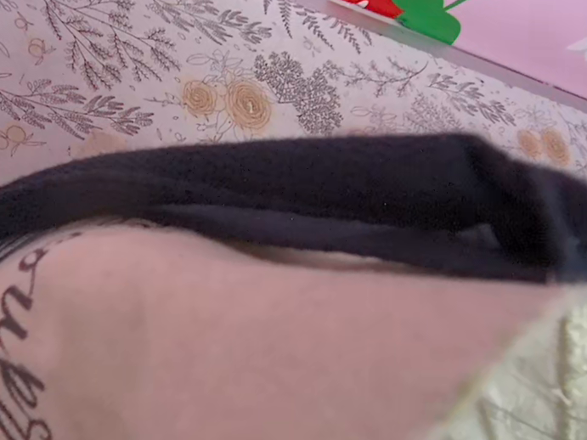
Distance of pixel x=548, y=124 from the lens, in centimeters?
64.1 cm or so.
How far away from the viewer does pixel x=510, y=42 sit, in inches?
Close to 24.8 in.
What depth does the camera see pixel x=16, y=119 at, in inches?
Estimated at 12.5 in.
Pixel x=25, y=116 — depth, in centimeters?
32.1 cm, roughly.
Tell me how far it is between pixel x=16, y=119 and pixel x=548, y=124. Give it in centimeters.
Just about 52.1 cm.
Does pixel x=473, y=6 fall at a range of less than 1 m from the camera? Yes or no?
Yes
